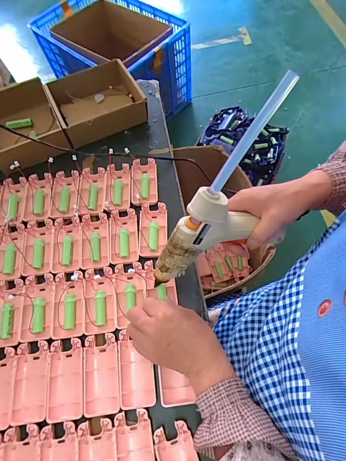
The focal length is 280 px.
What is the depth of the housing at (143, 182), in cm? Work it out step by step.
Opposite edges: (138, 159), (139, 205)
Physical size ≈ 8.1 cm
Size in the image = √((139 - 138)² + (205 - 159)²) = 46 px
Depth = focal length × physical size / size in the image = 280 × 8.1 / 46 = 49.3 cm
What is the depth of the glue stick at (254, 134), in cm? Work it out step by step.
Opposite edges: (294, 73), (211, 192)
Physical size ≈ 13.9 cm
Size in the image = √((294 - 211)² + (192 - 73)²) = 145 px
Depth = focal length × physical size / size in the image = 280 × 13.9 / 145 = 26.8 cm
